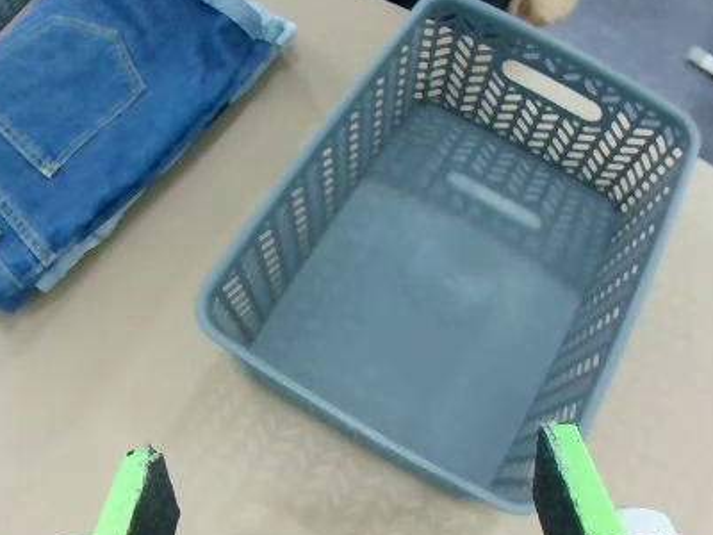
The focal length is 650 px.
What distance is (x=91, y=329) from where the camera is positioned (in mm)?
468

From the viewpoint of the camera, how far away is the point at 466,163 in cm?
53.2

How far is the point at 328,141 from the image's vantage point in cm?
40.3

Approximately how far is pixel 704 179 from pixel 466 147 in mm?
236

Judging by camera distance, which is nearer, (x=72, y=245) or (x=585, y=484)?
(x=585, y=484)

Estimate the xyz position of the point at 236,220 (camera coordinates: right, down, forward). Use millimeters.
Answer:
(-95, -38, 508)

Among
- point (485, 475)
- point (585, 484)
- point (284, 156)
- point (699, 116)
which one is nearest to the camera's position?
point (585, 484)

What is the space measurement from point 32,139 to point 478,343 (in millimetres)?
374

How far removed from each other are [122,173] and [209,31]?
0.459 ft

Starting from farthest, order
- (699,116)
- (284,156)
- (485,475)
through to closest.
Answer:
1. (699,116)
2. (284,156)
3. (485,475)

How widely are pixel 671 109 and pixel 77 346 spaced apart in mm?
472

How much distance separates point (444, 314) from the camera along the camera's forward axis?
0.48 meters

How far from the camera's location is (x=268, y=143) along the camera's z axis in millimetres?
536

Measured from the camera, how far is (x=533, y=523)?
0.43 metres

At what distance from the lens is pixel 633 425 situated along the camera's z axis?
0.46m

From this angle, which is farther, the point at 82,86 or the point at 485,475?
the point at 82,86

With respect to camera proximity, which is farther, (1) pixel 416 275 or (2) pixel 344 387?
(1) pixel 416 275

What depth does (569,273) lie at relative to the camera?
49.9 centimetres

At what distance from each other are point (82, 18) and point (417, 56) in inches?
11.44

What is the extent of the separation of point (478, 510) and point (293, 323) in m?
0.19

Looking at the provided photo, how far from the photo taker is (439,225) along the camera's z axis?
0.51 meters

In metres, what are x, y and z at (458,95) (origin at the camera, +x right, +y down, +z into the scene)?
(0.085, -0.145, 0.529)

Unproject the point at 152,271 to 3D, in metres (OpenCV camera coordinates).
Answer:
(-0.158, 0.003, 0.488)
